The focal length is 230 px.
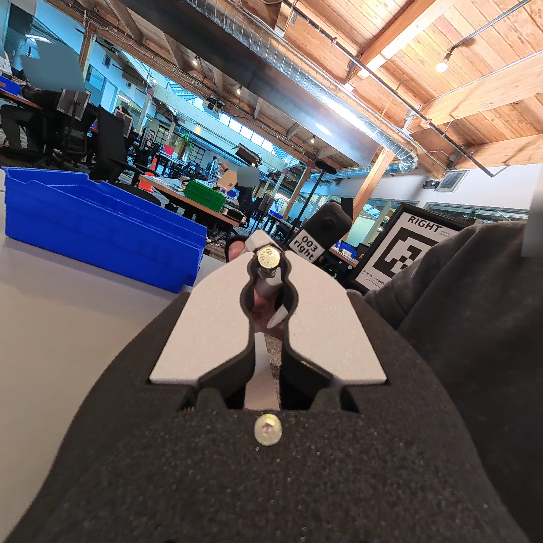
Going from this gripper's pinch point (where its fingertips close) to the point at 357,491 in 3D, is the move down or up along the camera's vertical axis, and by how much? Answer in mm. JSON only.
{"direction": "down", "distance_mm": 49}

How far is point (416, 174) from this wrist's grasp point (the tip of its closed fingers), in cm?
566.7

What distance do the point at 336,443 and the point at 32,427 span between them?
0.24 meters

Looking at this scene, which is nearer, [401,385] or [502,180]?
[401,385]

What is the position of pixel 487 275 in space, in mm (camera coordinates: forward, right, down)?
(310, 294, 6)

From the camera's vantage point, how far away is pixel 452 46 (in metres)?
2.55

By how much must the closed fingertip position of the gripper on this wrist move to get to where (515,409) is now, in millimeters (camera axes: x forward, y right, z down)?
(85, 245, 148)

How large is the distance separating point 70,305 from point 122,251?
0.12 m

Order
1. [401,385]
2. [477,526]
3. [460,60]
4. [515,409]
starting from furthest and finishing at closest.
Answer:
1. [460,60]
2. [515,409]
3. [401,385]
4. [477,526]

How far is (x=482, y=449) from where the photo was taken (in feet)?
0.76

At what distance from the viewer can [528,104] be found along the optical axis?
271.4cm

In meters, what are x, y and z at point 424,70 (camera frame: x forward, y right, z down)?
(2.994, 2.013, -2.645)

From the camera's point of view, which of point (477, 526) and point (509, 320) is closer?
point (477, 526)

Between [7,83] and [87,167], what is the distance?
1.88 m

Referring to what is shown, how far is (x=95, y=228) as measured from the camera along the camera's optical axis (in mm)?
360

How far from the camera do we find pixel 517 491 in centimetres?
20.3

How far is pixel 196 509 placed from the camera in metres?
0.04

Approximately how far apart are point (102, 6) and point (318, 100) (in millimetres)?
5241

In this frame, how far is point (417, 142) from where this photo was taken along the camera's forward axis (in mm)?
3652

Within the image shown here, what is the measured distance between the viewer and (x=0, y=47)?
282.4 centimetres

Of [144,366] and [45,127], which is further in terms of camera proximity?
[45,127]

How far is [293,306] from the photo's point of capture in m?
0.09

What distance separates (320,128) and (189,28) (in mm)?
2366

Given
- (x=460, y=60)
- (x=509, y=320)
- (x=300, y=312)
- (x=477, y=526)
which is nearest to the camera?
(x=477, y=526)

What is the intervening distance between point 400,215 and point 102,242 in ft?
2.56

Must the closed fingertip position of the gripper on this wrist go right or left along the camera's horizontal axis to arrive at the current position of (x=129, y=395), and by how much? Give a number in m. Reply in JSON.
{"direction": "left", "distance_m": 0.036}

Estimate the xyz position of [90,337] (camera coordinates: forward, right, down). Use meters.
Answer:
(0.264, -0.210, 0.076)
